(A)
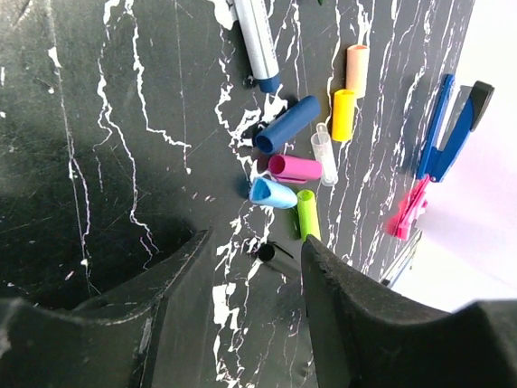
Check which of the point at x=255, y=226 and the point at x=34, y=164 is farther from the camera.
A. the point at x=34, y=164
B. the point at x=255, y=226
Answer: B
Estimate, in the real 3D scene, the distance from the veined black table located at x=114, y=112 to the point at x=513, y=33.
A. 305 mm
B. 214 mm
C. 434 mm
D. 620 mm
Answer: D
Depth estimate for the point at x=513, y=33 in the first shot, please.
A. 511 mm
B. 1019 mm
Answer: A
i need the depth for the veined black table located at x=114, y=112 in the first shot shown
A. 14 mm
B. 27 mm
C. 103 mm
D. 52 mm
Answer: C
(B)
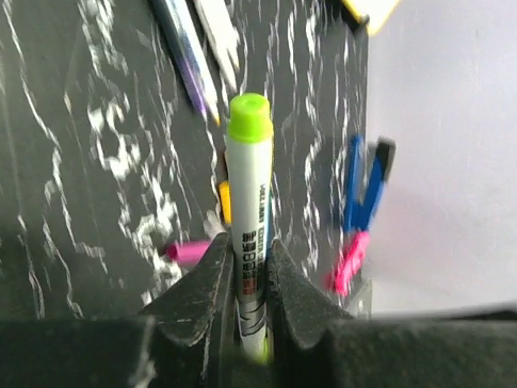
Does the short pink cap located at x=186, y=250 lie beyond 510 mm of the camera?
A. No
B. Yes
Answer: A
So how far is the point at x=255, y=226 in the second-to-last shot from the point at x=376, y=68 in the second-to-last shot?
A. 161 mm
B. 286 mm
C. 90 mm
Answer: A
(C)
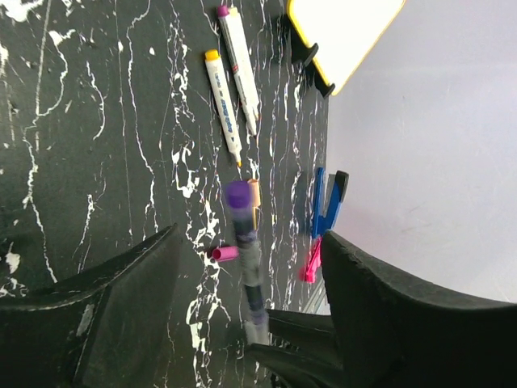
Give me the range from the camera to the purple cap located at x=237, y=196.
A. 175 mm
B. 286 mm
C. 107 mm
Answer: C
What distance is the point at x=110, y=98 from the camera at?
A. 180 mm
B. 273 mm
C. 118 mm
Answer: A
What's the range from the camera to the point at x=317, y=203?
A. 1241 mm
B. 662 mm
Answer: B
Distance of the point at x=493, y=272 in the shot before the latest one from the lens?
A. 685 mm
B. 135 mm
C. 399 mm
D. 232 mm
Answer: A
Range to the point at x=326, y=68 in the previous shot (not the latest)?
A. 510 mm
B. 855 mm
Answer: A
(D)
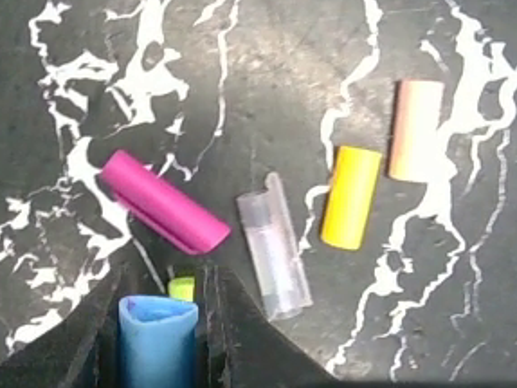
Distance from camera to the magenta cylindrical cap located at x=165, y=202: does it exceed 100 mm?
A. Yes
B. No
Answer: A
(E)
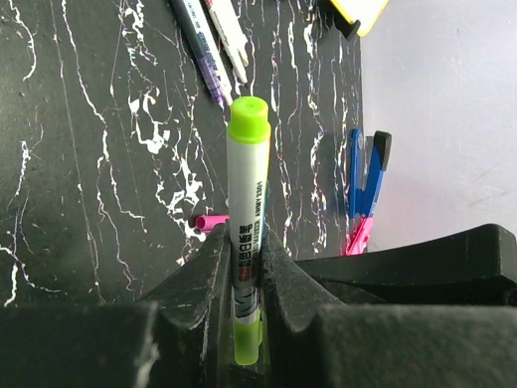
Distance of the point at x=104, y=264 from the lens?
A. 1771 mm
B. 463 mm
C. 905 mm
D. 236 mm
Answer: D
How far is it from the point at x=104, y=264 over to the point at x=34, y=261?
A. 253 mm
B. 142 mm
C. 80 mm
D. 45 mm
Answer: D
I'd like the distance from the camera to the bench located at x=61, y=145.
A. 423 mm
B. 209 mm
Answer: B
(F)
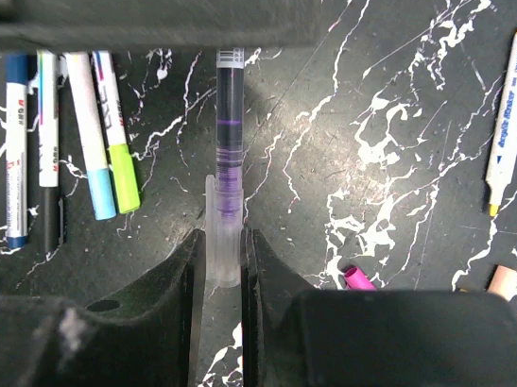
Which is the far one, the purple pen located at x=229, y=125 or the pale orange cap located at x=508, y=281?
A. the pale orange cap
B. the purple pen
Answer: A
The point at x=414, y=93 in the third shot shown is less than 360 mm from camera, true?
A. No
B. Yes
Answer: A
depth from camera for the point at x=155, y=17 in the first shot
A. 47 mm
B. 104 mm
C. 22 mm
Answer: B
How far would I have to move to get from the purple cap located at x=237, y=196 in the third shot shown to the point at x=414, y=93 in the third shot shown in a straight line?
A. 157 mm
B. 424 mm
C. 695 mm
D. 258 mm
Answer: C
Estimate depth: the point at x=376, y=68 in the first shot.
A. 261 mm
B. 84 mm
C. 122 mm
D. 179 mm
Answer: A
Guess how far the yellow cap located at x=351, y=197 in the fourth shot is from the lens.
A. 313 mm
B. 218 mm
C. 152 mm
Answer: B
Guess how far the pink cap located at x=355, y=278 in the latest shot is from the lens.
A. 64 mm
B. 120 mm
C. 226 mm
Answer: C
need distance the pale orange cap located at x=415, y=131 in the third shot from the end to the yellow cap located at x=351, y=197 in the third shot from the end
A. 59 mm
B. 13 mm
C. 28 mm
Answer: C
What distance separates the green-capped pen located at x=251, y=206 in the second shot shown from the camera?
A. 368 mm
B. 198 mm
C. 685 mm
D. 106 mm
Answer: D
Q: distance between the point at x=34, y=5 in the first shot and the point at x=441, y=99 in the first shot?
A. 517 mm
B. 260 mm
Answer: A
